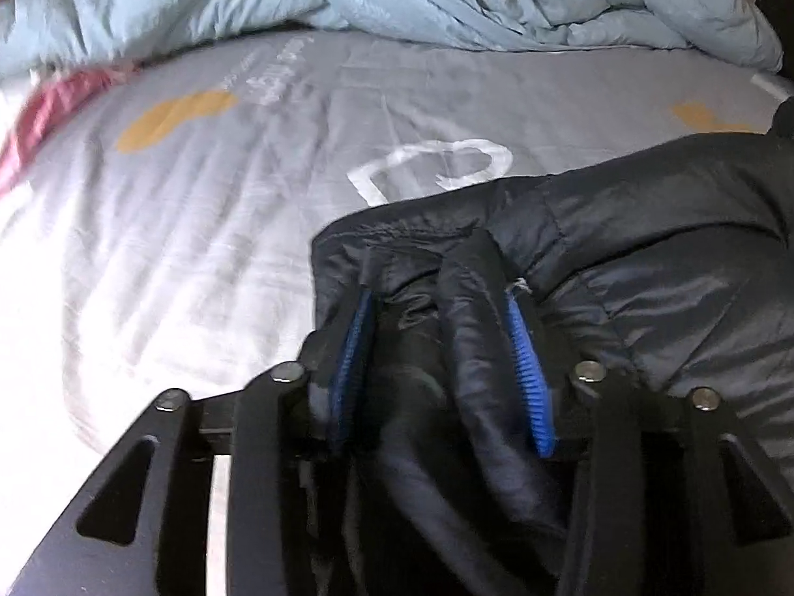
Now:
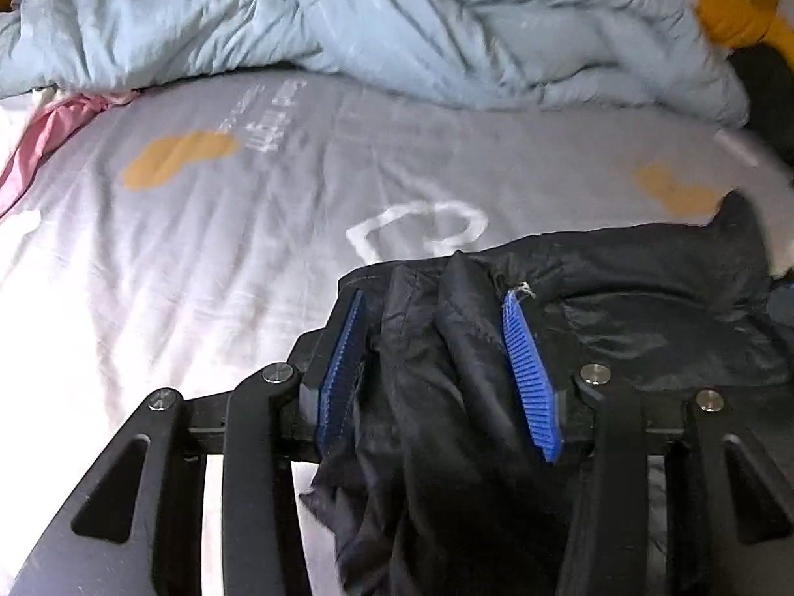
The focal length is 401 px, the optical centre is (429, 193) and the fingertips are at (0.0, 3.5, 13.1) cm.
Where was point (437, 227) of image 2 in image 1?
[455, 165]
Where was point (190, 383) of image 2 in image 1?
[156, 346]
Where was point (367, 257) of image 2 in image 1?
[371, 198]
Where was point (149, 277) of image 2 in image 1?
[128, 236]
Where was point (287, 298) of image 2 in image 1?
[275, 248]
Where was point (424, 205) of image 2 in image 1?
[439, 144]
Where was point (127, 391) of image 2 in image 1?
[86, 357]
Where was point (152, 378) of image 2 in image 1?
[116, 343]
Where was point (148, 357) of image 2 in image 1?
[115, 319]
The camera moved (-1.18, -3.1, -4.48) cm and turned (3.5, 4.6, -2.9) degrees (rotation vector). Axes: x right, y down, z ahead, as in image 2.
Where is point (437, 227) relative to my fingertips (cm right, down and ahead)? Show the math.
In image 1: (455, 165)
Lens distortion: small
With the camera's turn undone = (455, 165) rotated by (-3.5, -4.6, 2.9) degrees = (424, 190)
Parallax in y = 190 - 227 = -37 px
Pixels from centre = 190 - 193 = -3 px
Depth = (focal length × move down - pixels from centre × move ahead) / parallax = (401 × (-3.1) - (-3) × (-4.48)) / (-37) = (-1243.1 - 13.44) / (-37) = -1256.54 / (-37) = 34.0 cm
Right of the camera = (x - centre x) × depth / focal length = (437 - 429) × 34.0 / 401 = 0.7 cm
Down from the camera = (y - centre y) × depth / focal length = (227 - 193) × 34.0 / 401 = 2.9 cm
Offset = (right, down, depth) - fingertips = (0.7, 2.9, 34.0) - (0.0, 3.5, 13.1) = (0.7, -0.6, 20.9) cm
Between the fingers? no
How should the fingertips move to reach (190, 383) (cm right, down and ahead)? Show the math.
In image 1: (156, 346)
Lens distortion: too large to triangulate
Depth by eye ≈ 17.6 cm
Right of the camera ≈ -13.3 cm
Down from the camera ≈ 10.6 cm
Offset = (right, down, depth) - fingertips = (-13.3, 10.6, 17.6) - (0.0, 3.5, 13.1) = (-13.3, 7.1, 4.5) cm
Between the fingers? no
